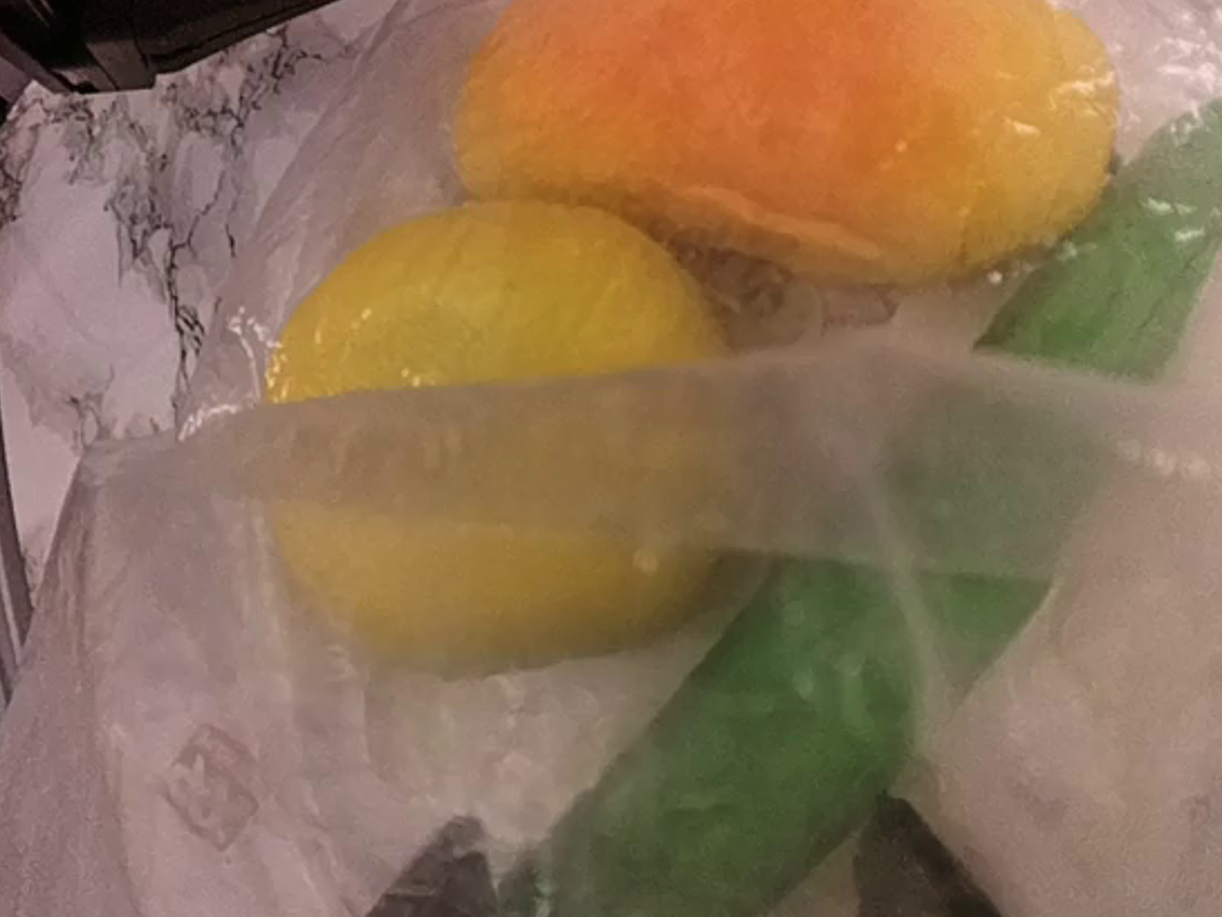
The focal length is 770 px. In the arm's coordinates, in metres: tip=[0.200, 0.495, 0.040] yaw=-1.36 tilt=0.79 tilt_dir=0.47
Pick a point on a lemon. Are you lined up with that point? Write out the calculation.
Lemon: pixel (505, 288)
Spot straight below the gripper: (708, 820)
Error right in the picture ≈ -0.016 m
Error up in the picture ≈ 0.074 m
Picture right, in the arm's axes = (cos(yaw), sin(yaw)) = (cos(-1.36), sin(-1.36)) = (0.209, -0.978)
Picture up, in the arm's axes = (-sin(yaw), cos(yaw)) = (0.978, 0.209)
Move = error right × picture right + error up × picture up = -0.016 × (0.209, -0.978) + 0.074 × (0.978, 0.209) = (0.069, 0.031) m
New position = tip + move = (0.200, 0.495) + (0.069, 0.031) = (0.269, 0.526) m
Length of the move = √(0.069² + 0.031²) = 0.076 m
Lined up (within 0.02 m)? 0.076 ≥ 0.02, so no
